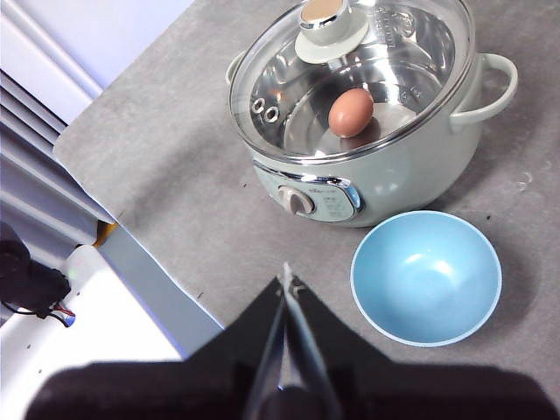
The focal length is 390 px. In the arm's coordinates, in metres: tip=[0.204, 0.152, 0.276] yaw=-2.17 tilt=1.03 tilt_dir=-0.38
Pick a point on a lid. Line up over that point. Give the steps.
Lid: pixel (411, 60)
Going straight down, the gripper lands at: (388, 413)
Gap right in the image ≈ 0.085 m
Gap up in the image ≈ 0.335 m
Image right, in the arm's axes = (cos(yaw), sin(yaw)) = (cos(-2.17), sin(-2.17)) = (-0.564, -0.826)
Image up, in the arm's axes = (-sin(yaw), cos(yaw)) = (0.826, -0.564)
Move = gap right × image right + gap up × image up = 0.085 × (-0.564, -0.826) + 0.335 × (0.826, -0.564) = (0.229, -0.259) m
New position = tip + move = (0.204, 0.152) + (0.229, -0.259) = (0.433, -0.107) m
Distance to move = √(0.229² + (-0.259)²) = 0.346 m
Lined up before the move (within 0.02 m)? 0.346 ≥ 0.02, so no
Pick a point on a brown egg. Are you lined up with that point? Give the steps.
Brown egg: pixel (351, 111)
Going straight down, the gripper lands at: (388, 413)
Gap right in the image ≈ 0.013 m, ignoring height (the point only appears left of the landing spot because of the viewpoint)
Gap up in the image ≈ 0.270 m
Image right, in the arm's axes = (cos(yaw), sin(yaw)) = (cos(-2.17), sin(-2.17)) = (-0.564, -0.826)
Image up, in the arm's axes = (-sin(yaw), cos(yaw)) = (0.826, -0.564)
Move = gap right × image right + gap up × image up = 0.013 × (-0.564, -0.826) + 0.270 × (0.826, -0.564) = (0.216, -0.163) m
New position = tip + move = (0.204, 0.152) + (0.216, -0.163) = (0.420, -0.011) m
Distance to move = √(0.216² + (-0.163)²) = 0.271 m
Lined up (within 0.02 m)? 0.271 ≥ 0.02, so no
